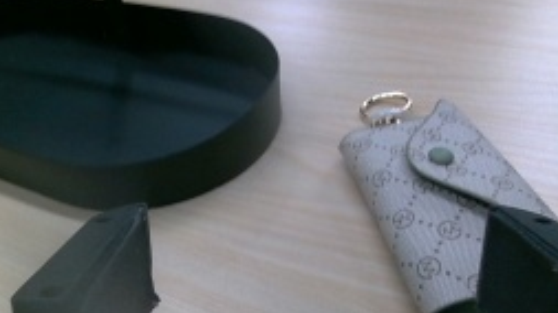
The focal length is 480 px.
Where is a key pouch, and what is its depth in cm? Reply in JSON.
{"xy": [433, 175], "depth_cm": 19.4}
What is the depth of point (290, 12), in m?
0.378
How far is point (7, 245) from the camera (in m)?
0.221
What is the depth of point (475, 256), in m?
0.174
